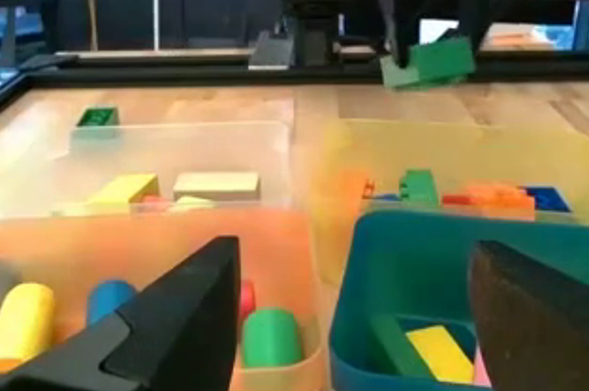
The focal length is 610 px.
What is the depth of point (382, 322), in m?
0.316
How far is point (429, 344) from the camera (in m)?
0.309
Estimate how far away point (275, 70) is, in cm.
75.6
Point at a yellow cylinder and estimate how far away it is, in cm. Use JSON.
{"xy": [21, 333], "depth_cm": 30.6}
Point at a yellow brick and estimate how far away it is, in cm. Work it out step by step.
Position in the image: (206, 185)
Opposite edges: (175, 186), (258, 186)
Span in the image = 258 - 175 = 83 px
Actual span: about 6.1 cm
Depth = focal length * actual span / span in the image = 610 * 6.1 / 83 = 44.8 cm
